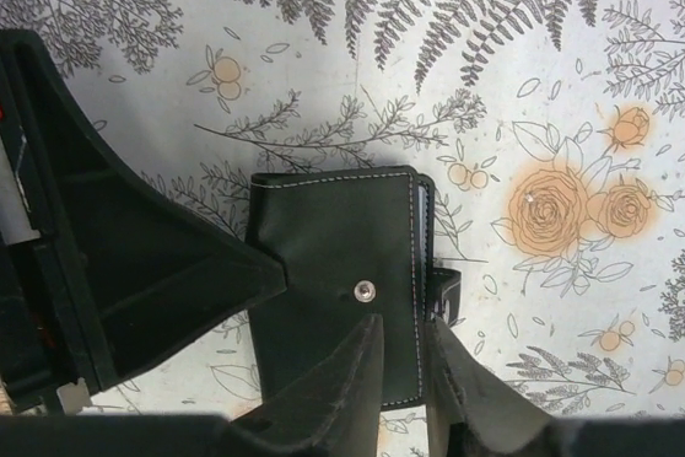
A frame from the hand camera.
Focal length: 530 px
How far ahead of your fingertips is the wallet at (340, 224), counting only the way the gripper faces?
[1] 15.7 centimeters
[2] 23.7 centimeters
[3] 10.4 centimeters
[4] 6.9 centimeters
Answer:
[4] 6.9 centimeters
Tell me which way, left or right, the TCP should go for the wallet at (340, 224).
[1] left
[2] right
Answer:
[1] left
